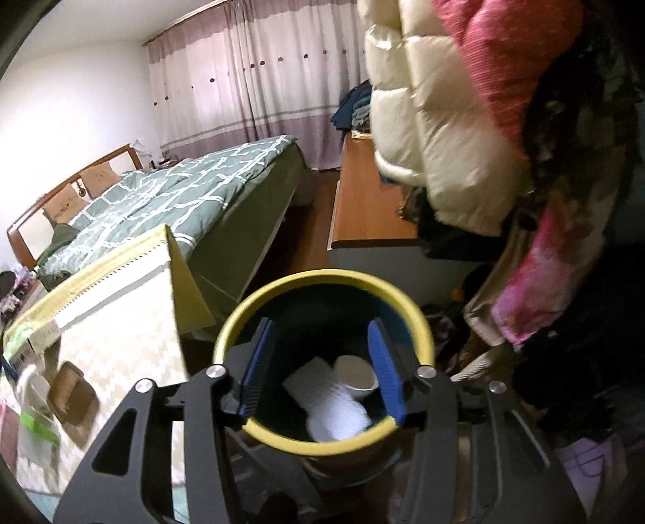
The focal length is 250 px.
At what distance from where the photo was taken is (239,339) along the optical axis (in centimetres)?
28.0

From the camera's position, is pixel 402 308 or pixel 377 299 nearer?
pixel 402 308

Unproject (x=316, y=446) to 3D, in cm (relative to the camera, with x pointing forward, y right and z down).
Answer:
(16.3, -0.3, 15.0)

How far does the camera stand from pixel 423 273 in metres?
0.63

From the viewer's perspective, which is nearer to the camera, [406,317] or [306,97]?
[406,317]

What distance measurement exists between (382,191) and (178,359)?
2.586ft

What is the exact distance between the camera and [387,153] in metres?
0.32

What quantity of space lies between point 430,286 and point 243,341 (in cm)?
54.8

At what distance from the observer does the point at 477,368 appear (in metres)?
0.30

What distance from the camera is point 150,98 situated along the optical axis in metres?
2.23

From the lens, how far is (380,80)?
0.25 meters

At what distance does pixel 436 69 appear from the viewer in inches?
6.32

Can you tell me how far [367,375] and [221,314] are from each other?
1.933 feet

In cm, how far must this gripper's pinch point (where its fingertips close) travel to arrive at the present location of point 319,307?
22.4

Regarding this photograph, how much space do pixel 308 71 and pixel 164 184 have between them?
1.95 metres

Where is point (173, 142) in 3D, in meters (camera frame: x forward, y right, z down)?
(2.678, -2.016, -1.657)

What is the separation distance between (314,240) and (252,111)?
1.93 metres

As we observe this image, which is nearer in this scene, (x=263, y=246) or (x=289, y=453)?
(x=289, y=453)

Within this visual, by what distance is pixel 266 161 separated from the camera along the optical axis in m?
1.42

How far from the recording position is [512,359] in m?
0.26

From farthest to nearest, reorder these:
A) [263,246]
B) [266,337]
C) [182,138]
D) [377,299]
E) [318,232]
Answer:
[182,138] → [318,232] → [263,246] → [377,299] → [266,337]

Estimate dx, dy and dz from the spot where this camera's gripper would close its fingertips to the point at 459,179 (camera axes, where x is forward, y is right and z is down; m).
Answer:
(0.069, 0.131, -0.116)

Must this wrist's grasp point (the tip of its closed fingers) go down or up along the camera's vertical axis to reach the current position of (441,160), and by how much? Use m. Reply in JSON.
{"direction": "up", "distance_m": 0.137}

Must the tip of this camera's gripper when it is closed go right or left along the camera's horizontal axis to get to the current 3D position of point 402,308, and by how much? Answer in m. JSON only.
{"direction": "right", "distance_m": 0.094}

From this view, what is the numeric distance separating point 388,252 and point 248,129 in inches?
108.33

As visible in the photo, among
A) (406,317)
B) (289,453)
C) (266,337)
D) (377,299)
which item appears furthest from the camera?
(377,299)

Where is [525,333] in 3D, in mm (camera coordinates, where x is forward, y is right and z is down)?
(174, 202, 69)
